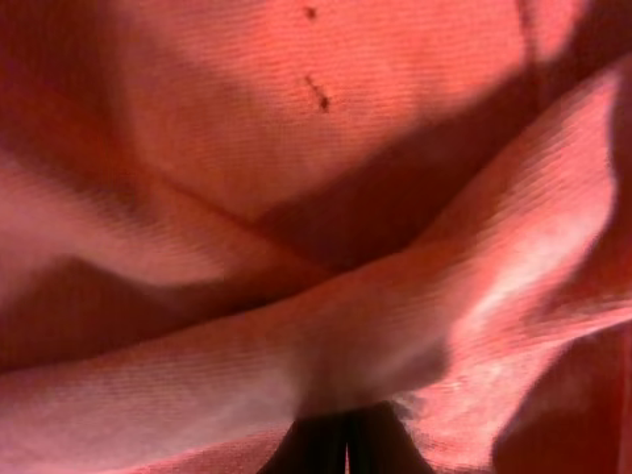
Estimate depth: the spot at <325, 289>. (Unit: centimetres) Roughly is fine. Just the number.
9
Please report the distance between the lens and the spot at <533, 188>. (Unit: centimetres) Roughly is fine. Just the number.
8
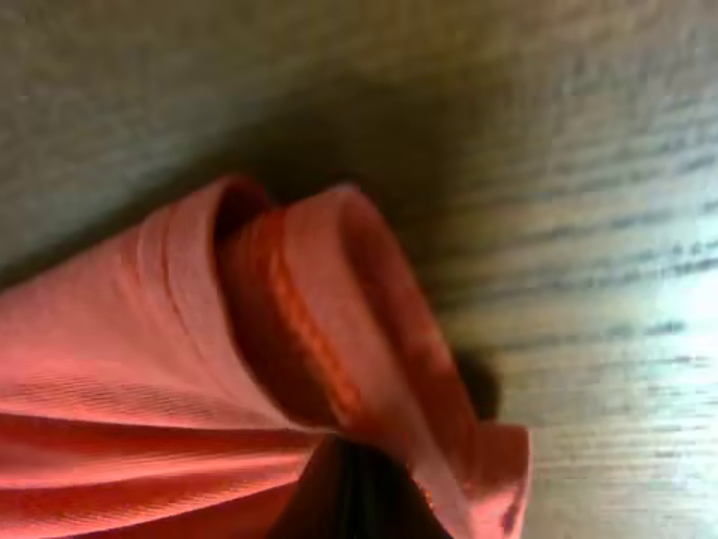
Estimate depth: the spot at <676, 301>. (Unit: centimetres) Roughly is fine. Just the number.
7
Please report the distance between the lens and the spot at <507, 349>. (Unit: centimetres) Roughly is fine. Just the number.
8
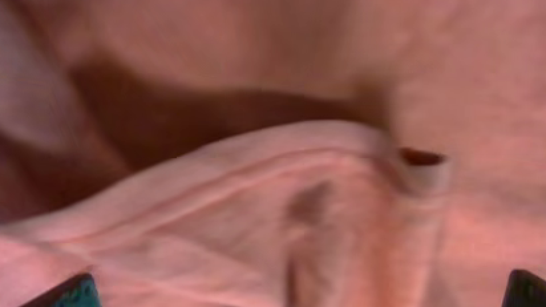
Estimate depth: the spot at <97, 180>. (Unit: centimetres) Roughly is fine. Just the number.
12
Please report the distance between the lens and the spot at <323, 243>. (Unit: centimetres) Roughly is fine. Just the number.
13
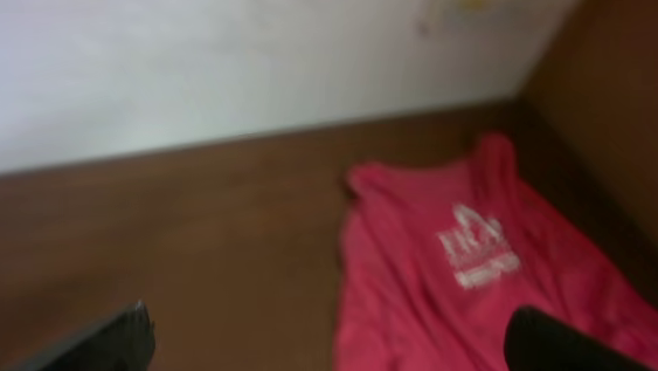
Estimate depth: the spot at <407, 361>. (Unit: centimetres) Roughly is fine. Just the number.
36
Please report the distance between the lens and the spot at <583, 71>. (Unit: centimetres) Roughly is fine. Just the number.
52
